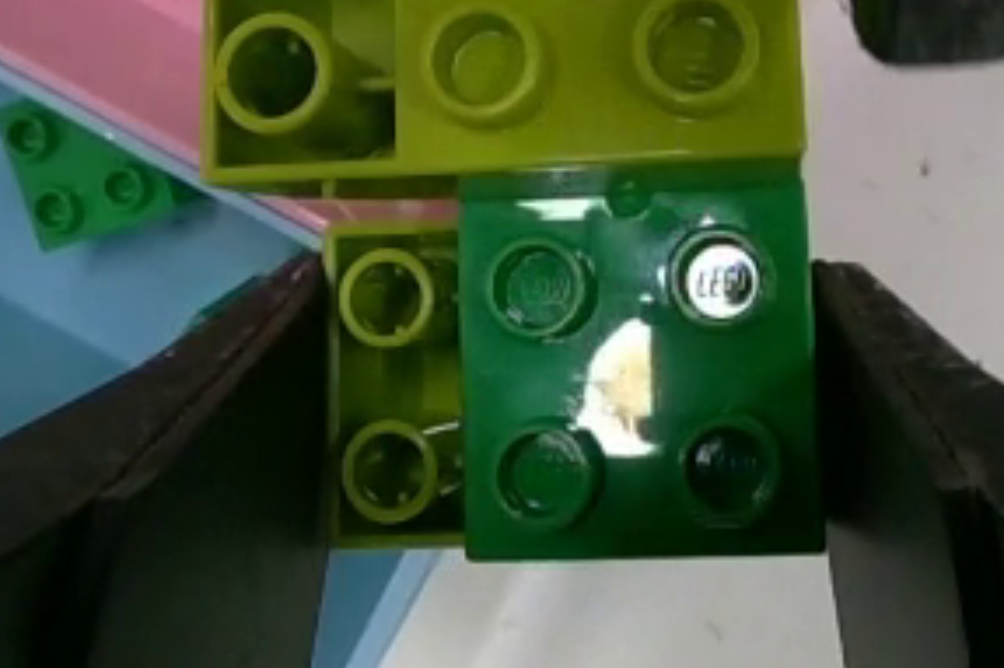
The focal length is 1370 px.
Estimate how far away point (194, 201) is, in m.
0.295
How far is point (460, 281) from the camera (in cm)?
12.2
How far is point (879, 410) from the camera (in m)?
0.105
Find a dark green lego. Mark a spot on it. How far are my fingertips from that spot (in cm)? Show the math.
Where the fingertips would meet: pixel (575, 291), depth ≈ 14.9 cm
Dark green lego: pixel (638, 299), depth ≈ 12.0 cm
Forward = object depth − fingertip depth = 12.0 − 14.9 = -2.9 cm
Right of the fingertips ≈ 0.7 cm
Down from the fingertips ≈ -0.2 cm
Distance = √(forward² + right² + down²) = √((-2.9)² + 0.7² + (-0.2)²) = 3.0 cm
